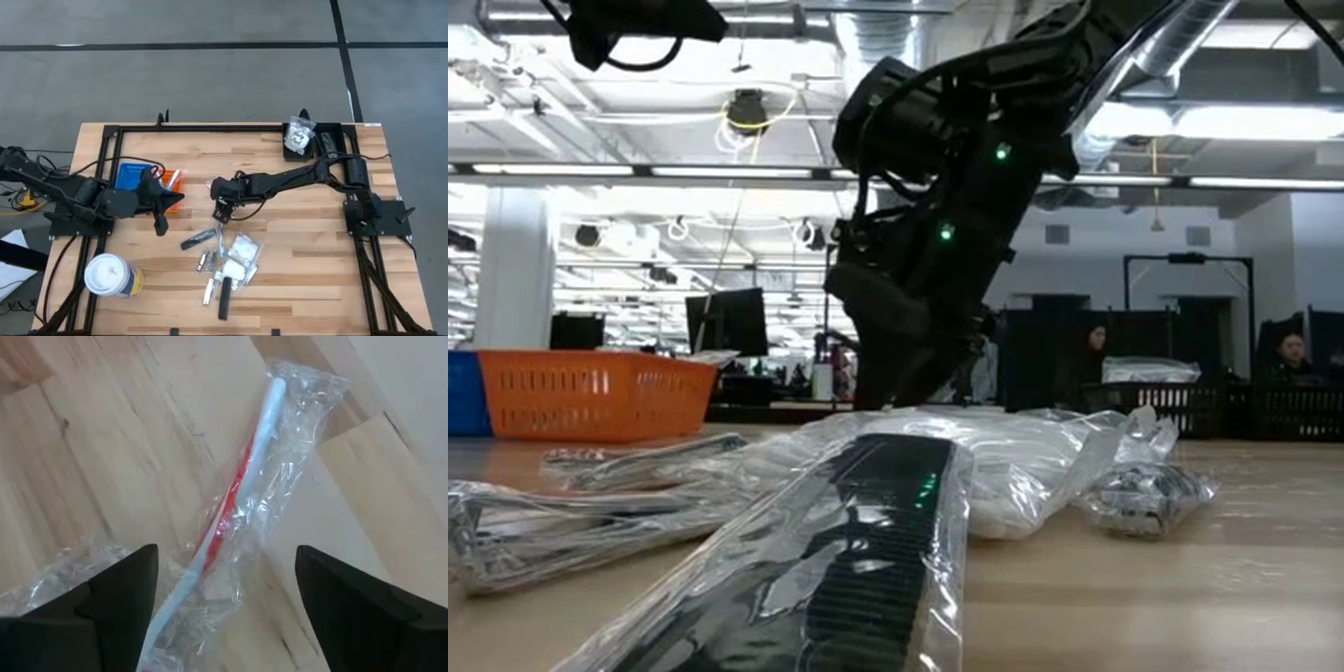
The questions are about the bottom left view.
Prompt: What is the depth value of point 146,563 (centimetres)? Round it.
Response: Around 9 centimetres.

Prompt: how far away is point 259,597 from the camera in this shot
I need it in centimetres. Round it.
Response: It's 13 centimetres away.

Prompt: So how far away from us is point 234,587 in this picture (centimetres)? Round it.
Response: Close to 13 centimetres.

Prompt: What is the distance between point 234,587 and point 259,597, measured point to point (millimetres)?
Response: It's about 11 millimetres.

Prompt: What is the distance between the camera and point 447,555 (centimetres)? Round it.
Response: The depth is 14 centimetres.

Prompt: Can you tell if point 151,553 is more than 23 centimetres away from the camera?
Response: no

